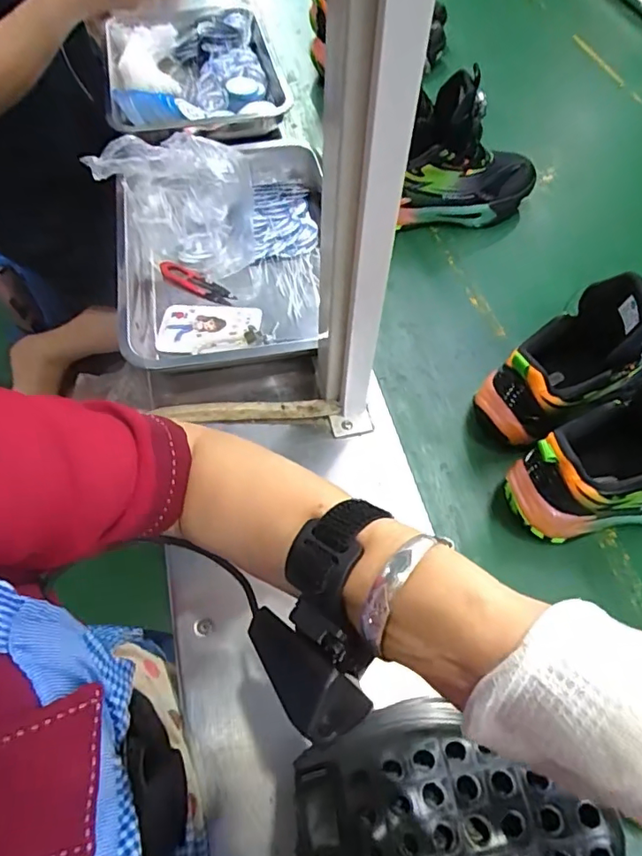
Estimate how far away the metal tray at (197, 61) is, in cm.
85.1
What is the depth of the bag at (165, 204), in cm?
62.7
